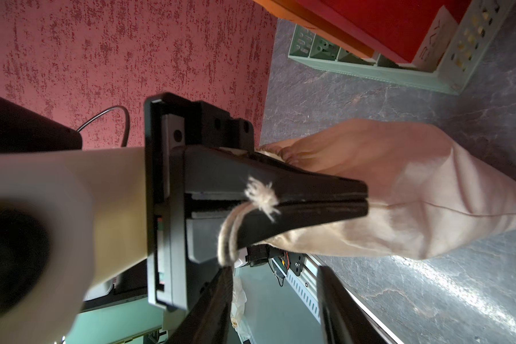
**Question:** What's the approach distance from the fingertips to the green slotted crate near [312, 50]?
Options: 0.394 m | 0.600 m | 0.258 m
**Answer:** 0.394 m

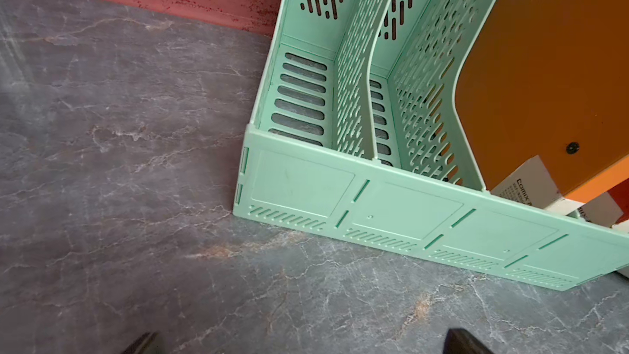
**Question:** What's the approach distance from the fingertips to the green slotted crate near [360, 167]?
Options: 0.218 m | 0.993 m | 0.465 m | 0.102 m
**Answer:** 0.102 m

